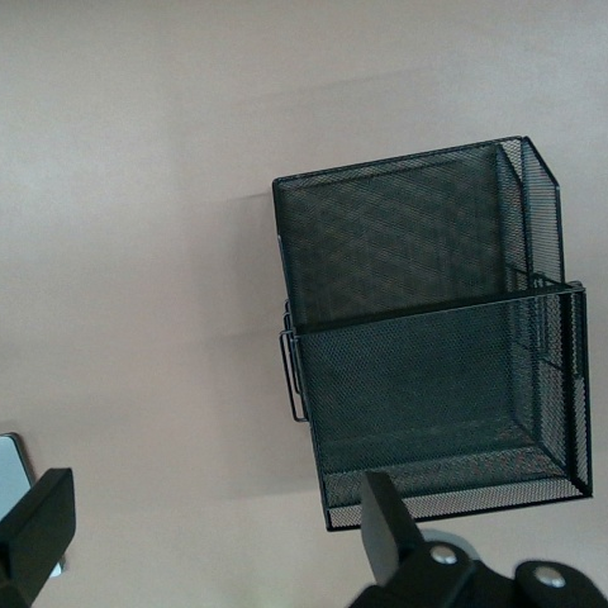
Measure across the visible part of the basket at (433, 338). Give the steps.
Physical size ≈ 37.0 cm
Edges: (408, 156), (461, 515)
Size in pixels = √((461 - 408)² + (515 - 156)²) = 363 px
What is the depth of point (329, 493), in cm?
50.7
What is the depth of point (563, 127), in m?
0.521
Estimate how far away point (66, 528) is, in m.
0.145
